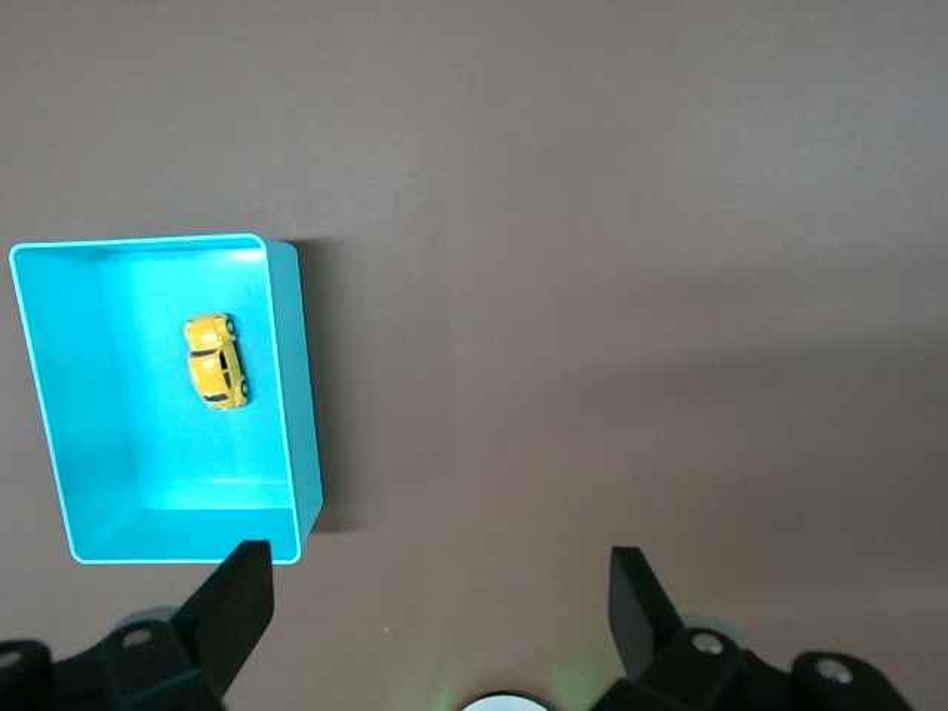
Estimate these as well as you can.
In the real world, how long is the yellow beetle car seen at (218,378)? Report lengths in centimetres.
10.2
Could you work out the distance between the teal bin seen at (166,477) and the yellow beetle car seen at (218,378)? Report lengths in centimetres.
16.1
